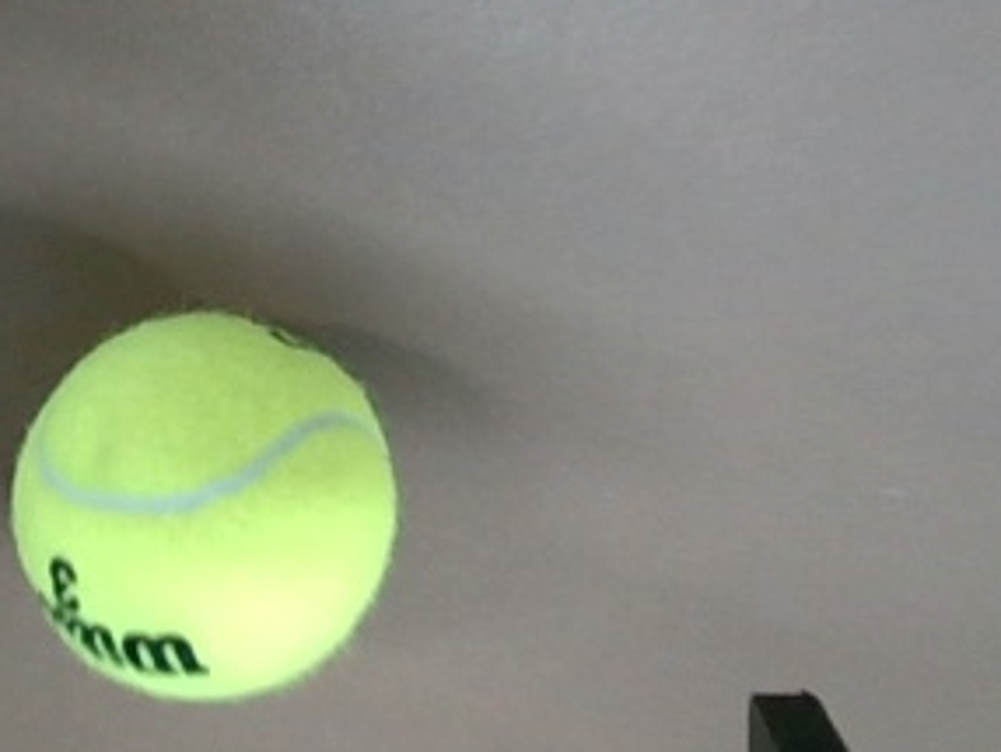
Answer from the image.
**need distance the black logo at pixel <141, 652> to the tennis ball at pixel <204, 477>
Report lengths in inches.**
The segment joining the black logo at pixel <141, 652> and the tennis ball at pixel <204, 477> has a length of 1.3 inches.

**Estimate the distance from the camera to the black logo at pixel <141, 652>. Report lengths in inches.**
The estimated depth of the black logo at pixel <141, 652> from the camera is 8.8 inches.

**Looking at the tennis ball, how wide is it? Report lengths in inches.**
The tennis ball measures 2.6 inches across.

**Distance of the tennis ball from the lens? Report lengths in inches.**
The camera is separated from the tennis ball by 8.7 inches.

